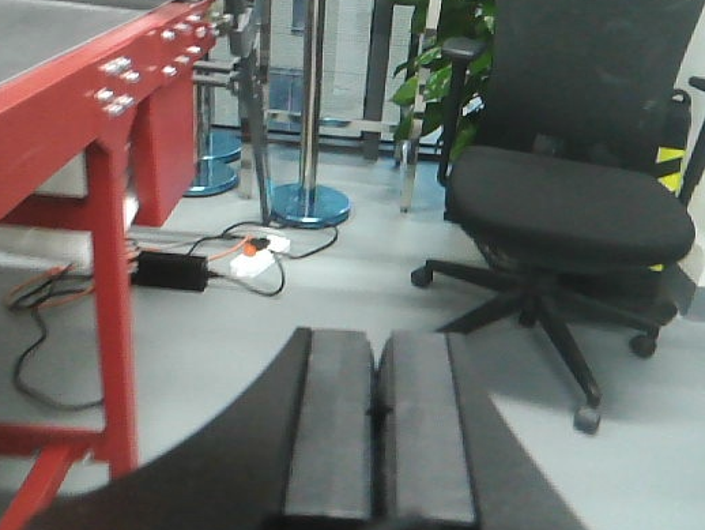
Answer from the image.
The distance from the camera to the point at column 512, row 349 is 65.7 in.
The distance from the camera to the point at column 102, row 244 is 36.0 in.
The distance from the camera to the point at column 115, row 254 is 36.4 in.
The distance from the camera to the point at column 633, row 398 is 60.3 in.
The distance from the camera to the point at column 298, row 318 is 68.2 in.
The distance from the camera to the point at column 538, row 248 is 50.1 in.
